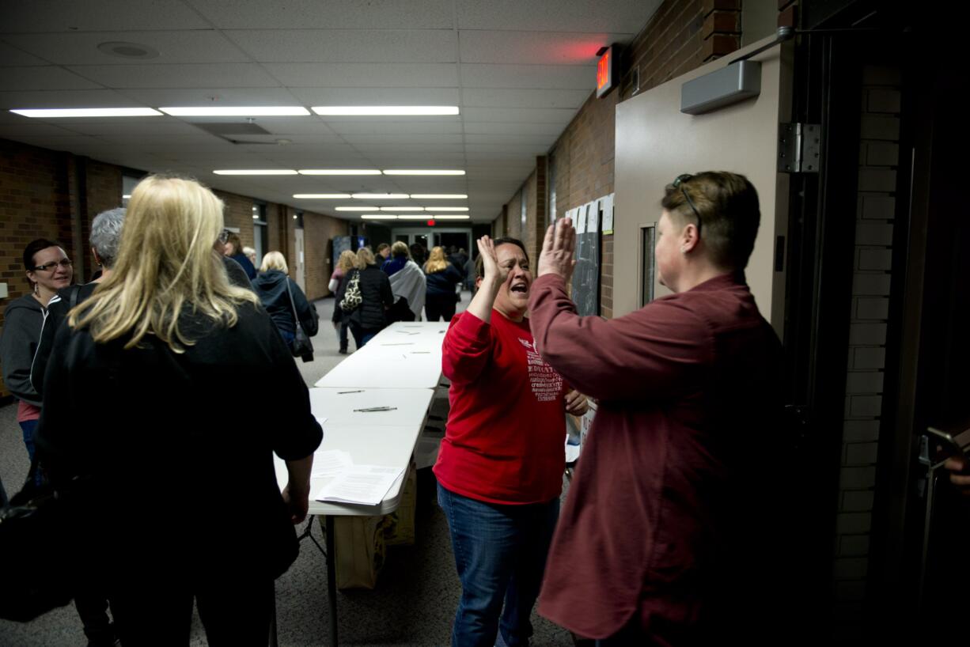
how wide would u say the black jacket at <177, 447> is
0.62 metres

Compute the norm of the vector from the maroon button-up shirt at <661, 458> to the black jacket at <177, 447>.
0.96 metres

